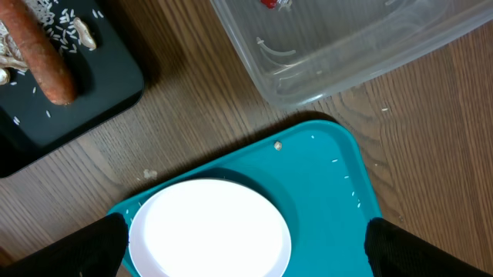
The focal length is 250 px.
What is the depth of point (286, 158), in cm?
27.5
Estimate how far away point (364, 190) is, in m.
0.284
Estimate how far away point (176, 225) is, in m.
0.292
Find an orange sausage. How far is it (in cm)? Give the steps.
Location: (43, 60)
Endpoints: (24, 58), (49, 43)
Apparent span = sqrt((49 - 24)^2 + (58 - 43)^2) = 29 px
Physical span: about 2.4 cm
Distance = focal length * physical span / apparent span = 250 * 2.4 / 29 = 20.7 cm
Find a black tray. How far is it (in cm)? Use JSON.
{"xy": [105, 69], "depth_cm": 23.9}
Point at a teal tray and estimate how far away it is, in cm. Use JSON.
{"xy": [309, 176], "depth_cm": 28.4}
